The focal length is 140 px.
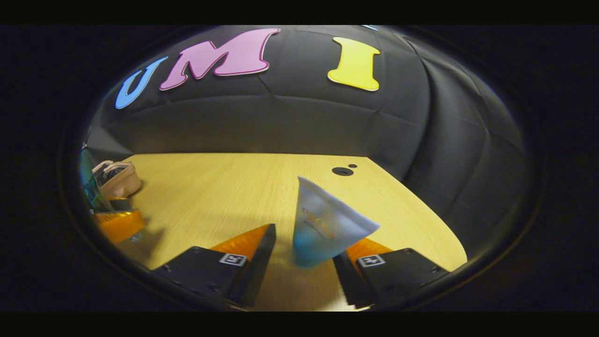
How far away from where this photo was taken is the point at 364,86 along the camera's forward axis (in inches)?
11.84

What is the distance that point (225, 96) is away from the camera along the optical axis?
29.3 cm

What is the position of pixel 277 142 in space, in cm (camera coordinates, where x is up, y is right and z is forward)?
(13.7, -7.2, 43.7)

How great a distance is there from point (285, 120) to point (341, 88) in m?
0.204

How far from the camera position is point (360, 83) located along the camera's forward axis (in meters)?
0.291

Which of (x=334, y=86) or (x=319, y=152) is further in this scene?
(x=319, y=152)

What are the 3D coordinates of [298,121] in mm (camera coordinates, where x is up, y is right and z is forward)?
(194, -4, 387)

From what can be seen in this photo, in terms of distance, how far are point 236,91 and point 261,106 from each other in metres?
0.104

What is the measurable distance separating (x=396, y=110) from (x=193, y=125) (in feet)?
2.361

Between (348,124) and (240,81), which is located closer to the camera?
(240,81)

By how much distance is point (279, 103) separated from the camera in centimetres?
33.8

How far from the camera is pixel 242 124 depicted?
1.221 feet

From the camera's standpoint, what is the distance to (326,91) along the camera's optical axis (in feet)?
1.041

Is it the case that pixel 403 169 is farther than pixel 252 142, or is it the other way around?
pixel 403 169

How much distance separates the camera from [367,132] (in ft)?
1.377

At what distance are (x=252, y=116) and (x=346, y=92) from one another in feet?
0.950

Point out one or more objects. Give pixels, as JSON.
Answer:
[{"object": "tube", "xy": [323, 229]}]

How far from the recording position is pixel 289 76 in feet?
0.914
